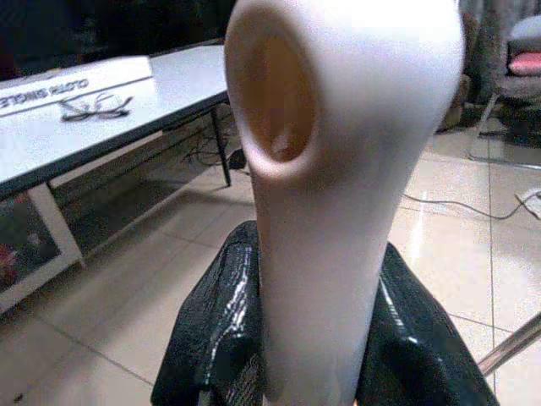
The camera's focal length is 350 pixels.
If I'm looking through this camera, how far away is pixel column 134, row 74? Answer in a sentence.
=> I'd estimate 88.9 cm.
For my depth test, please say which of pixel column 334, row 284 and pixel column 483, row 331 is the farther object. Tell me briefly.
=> Farther: pixel column 483, row 331
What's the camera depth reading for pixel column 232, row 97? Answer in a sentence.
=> I'd estimate 6.5 cm.
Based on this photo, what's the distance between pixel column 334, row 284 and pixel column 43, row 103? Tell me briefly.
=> Roughly 91.7 cm.
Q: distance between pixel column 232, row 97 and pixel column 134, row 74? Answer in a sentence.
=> I'd say 94.6 cm.
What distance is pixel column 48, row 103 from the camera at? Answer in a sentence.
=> That's 77.9 cm.
